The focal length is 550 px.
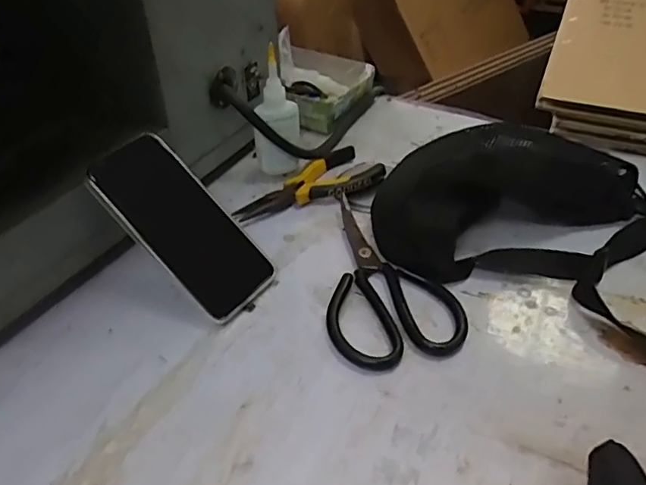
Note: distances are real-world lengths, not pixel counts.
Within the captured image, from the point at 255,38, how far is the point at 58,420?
0.403m

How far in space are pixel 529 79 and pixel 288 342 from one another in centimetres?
86.7

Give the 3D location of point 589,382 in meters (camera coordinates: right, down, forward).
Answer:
(0.185, 0.097, 0.388)

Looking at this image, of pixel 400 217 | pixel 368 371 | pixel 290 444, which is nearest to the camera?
pixel 290 444

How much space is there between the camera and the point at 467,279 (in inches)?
18.32

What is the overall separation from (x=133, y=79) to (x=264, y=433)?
0.305 m

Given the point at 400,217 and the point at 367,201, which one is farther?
the point at 367,201

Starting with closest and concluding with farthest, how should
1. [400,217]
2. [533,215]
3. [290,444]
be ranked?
[290,444] → [400,217] → [533,215]

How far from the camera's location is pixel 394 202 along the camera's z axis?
47.4 cm

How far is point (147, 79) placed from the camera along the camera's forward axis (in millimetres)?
466

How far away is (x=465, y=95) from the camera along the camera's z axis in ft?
3.520

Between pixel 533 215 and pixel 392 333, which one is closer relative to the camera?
pixel 392 333

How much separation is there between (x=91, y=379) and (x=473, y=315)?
0.958 ft

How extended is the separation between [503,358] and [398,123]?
0.338 metres

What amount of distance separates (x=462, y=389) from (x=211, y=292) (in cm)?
20.2

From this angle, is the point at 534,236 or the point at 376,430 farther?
the point at 534,236

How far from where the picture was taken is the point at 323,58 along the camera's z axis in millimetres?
726

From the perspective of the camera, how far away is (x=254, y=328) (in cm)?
43.3

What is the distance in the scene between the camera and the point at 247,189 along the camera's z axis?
1.871 ft

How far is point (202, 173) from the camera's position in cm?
57.7

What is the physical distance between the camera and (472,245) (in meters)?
0.502

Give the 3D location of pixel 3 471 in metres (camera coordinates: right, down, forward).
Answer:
(-0.202, 0.145, 0.342)

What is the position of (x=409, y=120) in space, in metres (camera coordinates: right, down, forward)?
(0.104, -0.147, 0.669)
